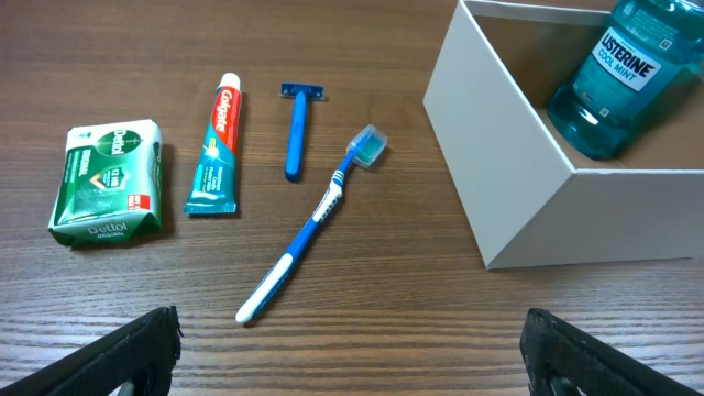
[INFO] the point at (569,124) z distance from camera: 13.3 inches
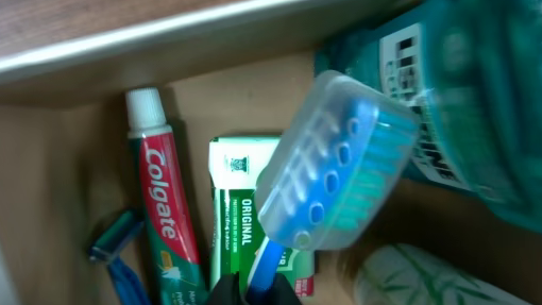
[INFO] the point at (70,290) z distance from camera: 5.0 inches
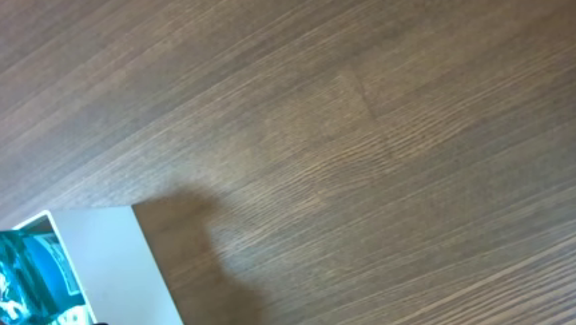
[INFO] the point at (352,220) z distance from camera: 15.1 inches
